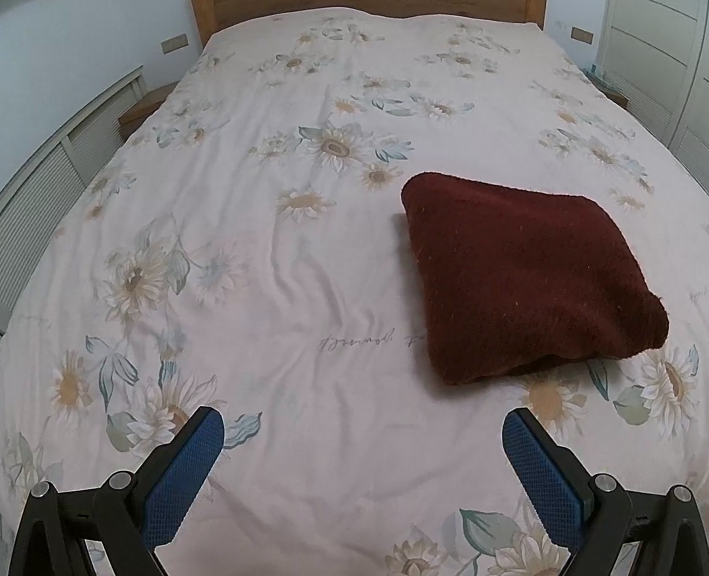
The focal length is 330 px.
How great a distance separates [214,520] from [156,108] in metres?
1.735

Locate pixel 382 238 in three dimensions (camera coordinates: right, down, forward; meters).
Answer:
(0.033, -0.059, 0.391)

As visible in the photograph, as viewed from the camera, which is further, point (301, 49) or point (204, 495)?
point (301, 49)

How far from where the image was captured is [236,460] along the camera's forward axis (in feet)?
0.816

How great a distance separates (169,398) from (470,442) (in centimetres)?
28.6

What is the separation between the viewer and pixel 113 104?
1224 millimetres

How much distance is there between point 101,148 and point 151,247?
143.5cm

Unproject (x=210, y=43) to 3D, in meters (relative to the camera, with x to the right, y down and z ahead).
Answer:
(-0.658, -1.121, 1.104)

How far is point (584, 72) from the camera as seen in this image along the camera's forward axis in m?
1.335

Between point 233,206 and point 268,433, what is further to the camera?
point 233,206

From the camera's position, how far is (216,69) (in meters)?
0.926

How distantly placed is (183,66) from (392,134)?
1651 mm

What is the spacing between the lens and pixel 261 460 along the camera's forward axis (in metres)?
0.250

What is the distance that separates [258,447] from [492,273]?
250 mm

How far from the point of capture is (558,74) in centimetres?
87.5

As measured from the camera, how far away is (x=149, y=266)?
0.383m

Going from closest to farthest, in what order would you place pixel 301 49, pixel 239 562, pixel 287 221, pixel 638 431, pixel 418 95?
pixel 239 562 → pixel 638 431 → pixel 287 221 → pixel 418 95 → pixel 301 49

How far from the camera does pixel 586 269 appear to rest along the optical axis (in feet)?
0.857

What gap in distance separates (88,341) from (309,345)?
29.9cm

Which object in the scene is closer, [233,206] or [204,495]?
[204,495]

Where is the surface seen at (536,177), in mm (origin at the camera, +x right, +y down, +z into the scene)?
(291, -184, 461)

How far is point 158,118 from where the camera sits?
29.42 inches

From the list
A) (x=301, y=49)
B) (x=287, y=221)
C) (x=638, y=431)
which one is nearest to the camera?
(x=638, y=431)
